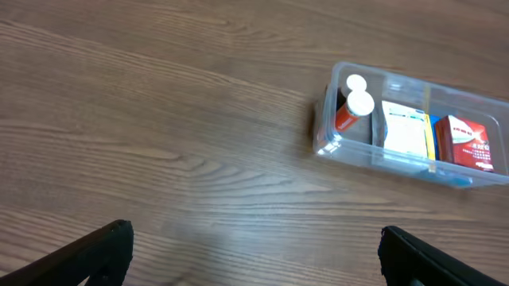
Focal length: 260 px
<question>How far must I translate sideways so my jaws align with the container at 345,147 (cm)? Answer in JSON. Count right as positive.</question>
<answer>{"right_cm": 13}</answer>
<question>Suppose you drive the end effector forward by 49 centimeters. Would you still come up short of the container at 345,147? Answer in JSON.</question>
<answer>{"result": false}</answer>
